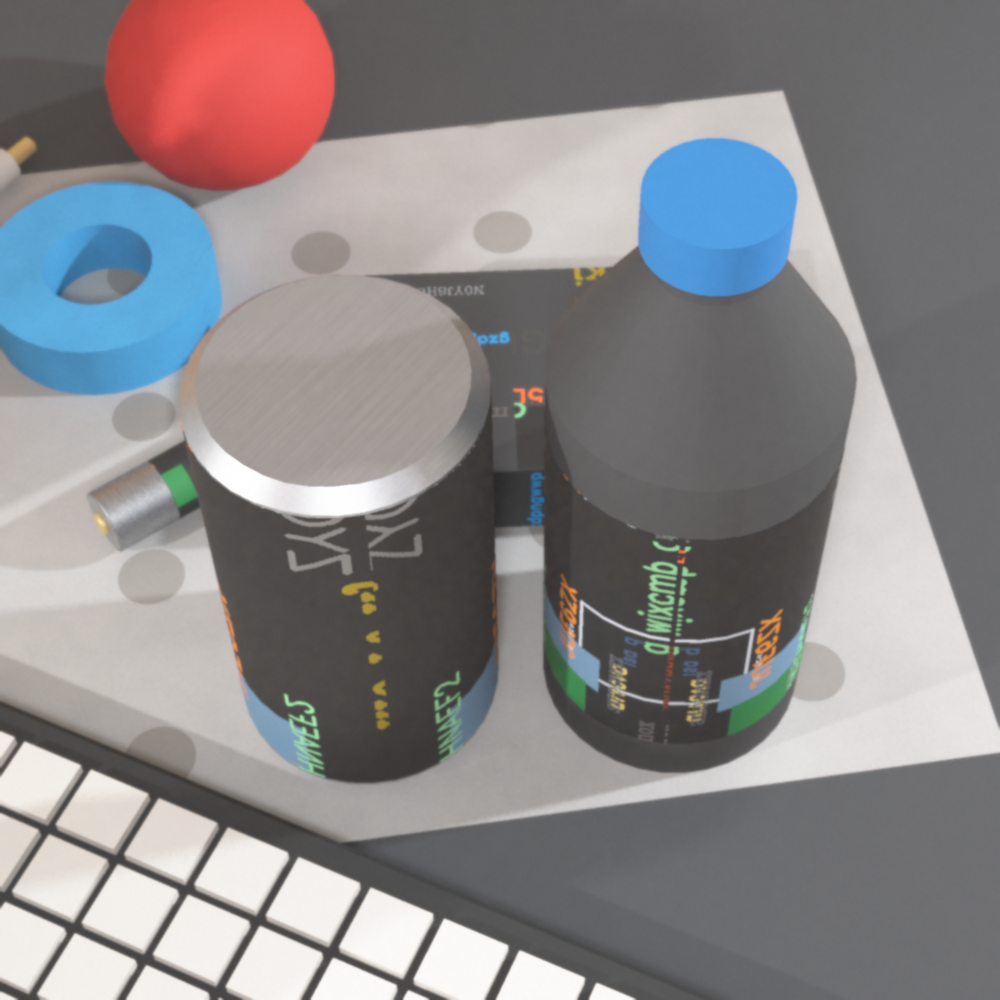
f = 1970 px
> Tell me the distance from the viewpoint to the point at (825, 678). Report lengths in centimeters.
51.1 centimeters
> If I'm looking through this camera, how far away is the bottle @ (690, 469)? Report lengths in centimeters.
39.8 centimeters
> How long would a straight line from the bottle @ (690, 469) to the can @ (350, 520) be? Report lengths in centimeters.
7.0 centimeters
> Please determine whether the point at (662, 81) is closer to the camera than the point at (766, 504). True or false?
false
